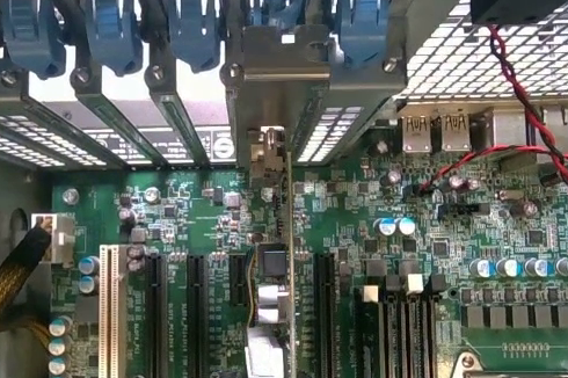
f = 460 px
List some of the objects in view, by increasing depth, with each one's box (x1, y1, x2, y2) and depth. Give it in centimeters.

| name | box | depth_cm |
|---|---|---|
| silver capacitor | [525, 259, 548, 278] | 21.1 |
| silver capacitor | [496, 257, 519, 278] | 21.2 |
| silver capacitor | [380, 169, 402, 187] | 21.2 |
| silver capacitor | [468, 259, 491, 278] | 21.3 |
| black memory slot | [228, 254, 249, 306] | 22.2 |

